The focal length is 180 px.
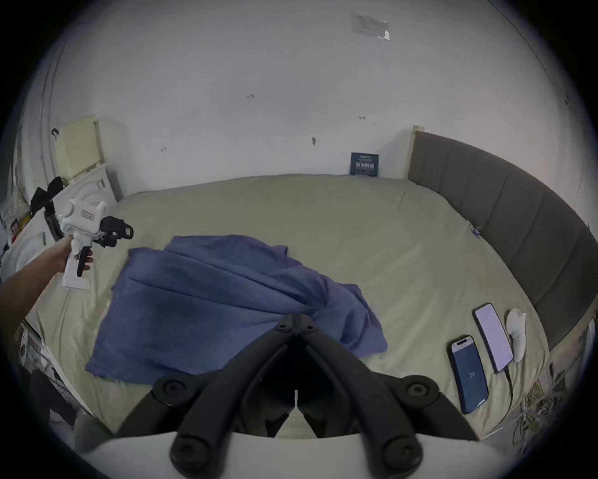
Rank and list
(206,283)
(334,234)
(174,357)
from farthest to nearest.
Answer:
(334,234) → (206,283) → (174,357)

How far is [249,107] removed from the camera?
758 mm

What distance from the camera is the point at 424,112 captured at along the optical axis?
2.309 feet

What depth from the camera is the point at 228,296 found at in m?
0.284

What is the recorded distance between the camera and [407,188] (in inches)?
28.51

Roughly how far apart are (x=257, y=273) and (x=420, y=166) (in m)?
0.957

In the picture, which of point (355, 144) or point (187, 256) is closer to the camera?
point (187, 256)

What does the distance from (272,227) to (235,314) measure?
0.957 feet

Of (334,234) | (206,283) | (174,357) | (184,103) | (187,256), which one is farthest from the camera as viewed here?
(184,103)

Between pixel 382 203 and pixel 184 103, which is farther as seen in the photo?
pixel 184 103

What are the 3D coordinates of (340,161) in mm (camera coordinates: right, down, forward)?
(244, -459, 950)

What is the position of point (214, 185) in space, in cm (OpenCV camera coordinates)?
(-46.2, -29.7, 86.7)

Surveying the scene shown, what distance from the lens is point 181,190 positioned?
0.864 metres

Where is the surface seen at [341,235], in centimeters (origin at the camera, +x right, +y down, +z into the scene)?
(11.0, -1.0, 45.4)

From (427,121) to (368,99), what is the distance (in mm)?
415

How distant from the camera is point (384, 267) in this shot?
1.173 feet

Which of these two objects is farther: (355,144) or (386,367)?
(355,144)

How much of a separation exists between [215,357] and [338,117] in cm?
107.8

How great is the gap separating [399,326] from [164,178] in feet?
4.725

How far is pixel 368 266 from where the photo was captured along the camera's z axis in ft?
1.191

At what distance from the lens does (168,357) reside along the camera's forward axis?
17.6cm

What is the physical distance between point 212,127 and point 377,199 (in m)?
0.954

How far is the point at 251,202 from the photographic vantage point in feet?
2.090
